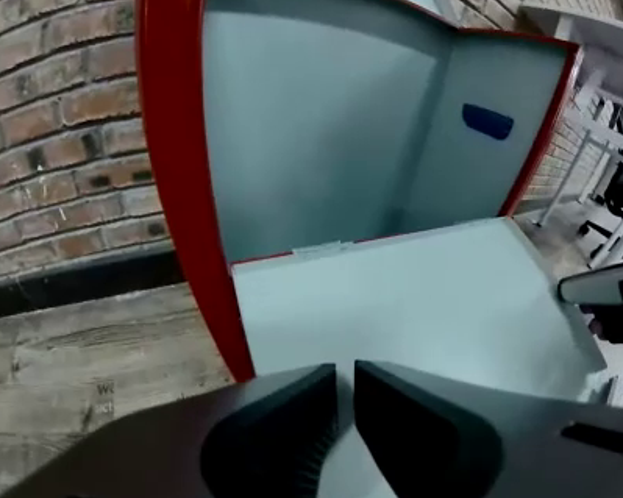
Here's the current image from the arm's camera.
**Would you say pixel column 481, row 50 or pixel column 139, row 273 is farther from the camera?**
Between pixel column 139, row 273 and pixel column 481, row 50, the one that lies farther from the camera is pixel column 139, row 273.

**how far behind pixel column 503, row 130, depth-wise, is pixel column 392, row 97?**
From the viewpoint, pixel column 392, row 97 is farther than pixel column 503, row 130 by approximately 62 millimetres.

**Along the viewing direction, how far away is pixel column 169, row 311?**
The range from the camera to pixel column 169, row 311 is 449 millimetres.

